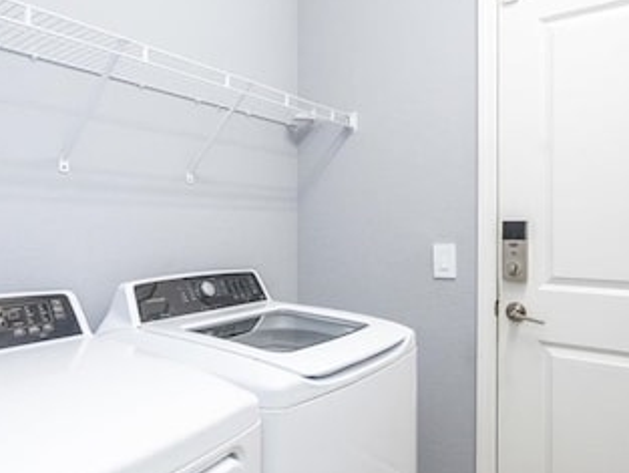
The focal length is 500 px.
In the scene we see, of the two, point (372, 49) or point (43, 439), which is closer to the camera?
point (43, 439)

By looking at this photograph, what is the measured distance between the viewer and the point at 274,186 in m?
2.35

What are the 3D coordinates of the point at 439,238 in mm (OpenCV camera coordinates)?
(505, 4, 2135)

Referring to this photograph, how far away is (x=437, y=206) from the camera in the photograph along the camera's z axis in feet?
7.01

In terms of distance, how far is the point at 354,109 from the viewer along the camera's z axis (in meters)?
2.32

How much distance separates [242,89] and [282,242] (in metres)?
0.75

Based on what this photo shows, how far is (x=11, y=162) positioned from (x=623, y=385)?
6.85ft

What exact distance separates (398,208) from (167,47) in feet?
3.78

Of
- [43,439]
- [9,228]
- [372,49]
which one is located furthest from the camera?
[372,49]

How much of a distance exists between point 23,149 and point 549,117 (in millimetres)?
1791

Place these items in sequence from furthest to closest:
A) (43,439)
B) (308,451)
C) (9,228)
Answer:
(9,228) → (308,451) → (43,439)

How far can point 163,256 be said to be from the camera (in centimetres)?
181

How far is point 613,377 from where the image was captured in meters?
1.82

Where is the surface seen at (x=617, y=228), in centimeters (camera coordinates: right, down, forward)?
(103, -3, 180)

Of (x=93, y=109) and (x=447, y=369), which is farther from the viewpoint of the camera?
(x=447, y=369)

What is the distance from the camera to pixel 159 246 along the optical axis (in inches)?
70.7

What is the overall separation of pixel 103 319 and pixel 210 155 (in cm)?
76

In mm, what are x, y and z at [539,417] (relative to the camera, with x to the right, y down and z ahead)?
(824, 669, 1953)

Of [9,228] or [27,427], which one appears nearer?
[27,427]

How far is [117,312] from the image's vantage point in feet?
4.98

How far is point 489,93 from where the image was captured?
1989mm

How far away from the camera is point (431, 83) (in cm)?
213

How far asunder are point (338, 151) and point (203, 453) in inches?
68.3
